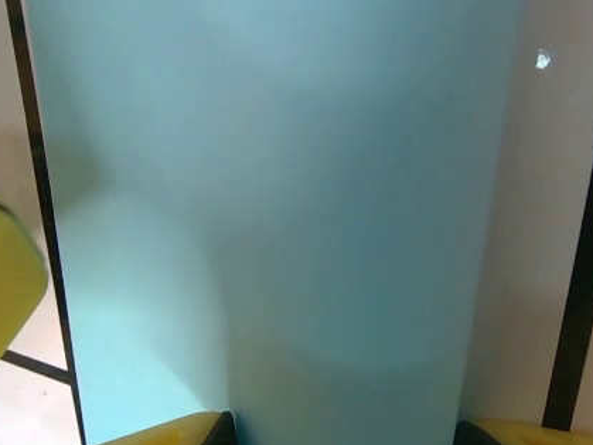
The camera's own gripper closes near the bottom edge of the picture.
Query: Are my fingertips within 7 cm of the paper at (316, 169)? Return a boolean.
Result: true
